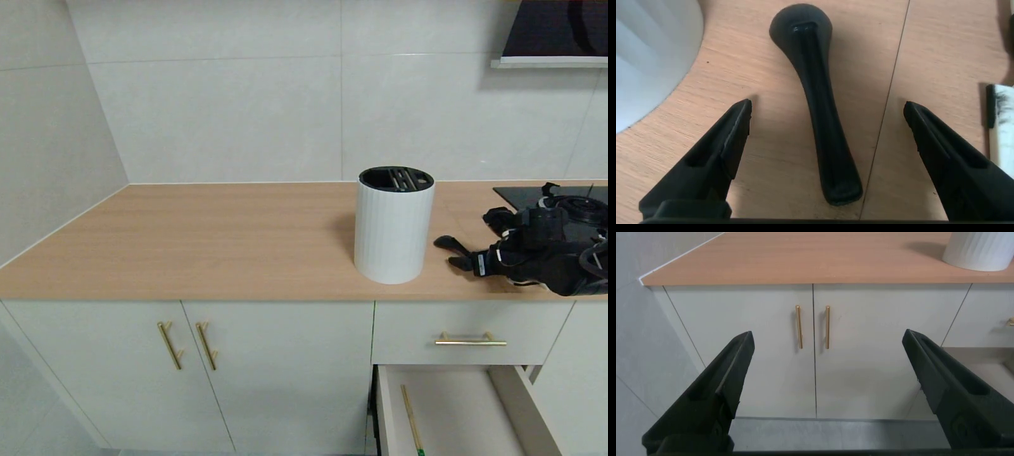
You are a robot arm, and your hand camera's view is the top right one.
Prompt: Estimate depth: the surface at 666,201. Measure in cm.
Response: 6.1cm

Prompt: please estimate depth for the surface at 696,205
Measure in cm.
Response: 6.1cm

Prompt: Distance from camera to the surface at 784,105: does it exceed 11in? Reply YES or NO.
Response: NO

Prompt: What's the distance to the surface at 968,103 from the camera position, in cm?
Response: 14.7cm

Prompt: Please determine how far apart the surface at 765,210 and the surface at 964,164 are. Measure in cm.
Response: 10.8cm

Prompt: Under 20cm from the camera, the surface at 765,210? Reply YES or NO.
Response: YES

